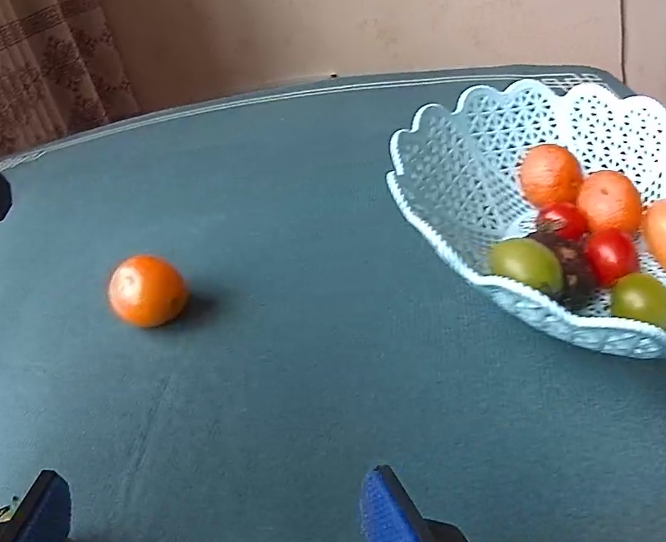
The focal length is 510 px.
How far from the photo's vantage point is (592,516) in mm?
145

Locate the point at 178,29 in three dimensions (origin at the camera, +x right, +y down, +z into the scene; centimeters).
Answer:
(-39.9, -70.8, 128.9)

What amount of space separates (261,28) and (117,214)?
1146 millimetres

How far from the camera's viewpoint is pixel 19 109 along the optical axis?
0.774 metres

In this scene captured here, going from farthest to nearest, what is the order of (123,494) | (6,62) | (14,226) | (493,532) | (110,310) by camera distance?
(6,62) > (14,226) > (110,310) > (123,494) > (493,532)

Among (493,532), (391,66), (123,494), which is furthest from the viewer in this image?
(391,66)

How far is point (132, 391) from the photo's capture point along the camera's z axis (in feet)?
0.708

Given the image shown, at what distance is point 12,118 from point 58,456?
28.97 inches

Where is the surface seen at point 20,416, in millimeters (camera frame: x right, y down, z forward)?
(-154, 70, 209)

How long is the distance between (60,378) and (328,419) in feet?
0.464

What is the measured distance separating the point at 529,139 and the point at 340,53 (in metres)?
1.188

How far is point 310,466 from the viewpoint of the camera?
0.179 m

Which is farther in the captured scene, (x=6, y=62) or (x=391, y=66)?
(x=391, y=66)

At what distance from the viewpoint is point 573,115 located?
0.288 meters

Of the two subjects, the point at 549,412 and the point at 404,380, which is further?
the point at 404,380

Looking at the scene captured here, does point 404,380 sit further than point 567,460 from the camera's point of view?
Yes

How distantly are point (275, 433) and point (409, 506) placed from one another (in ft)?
0.353

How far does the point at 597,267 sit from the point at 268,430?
16.4 cm

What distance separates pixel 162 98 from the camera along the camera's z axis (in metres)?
1.415

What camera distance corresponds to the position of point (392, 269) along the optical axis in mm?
262

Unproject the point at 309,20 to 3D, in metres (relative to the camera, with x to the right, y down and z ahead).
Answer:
(-0.032, -0.699, 1.297)

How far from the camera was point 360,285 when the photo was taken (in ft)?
0.838

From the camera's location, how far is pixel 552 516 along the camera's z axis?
149 millimetres
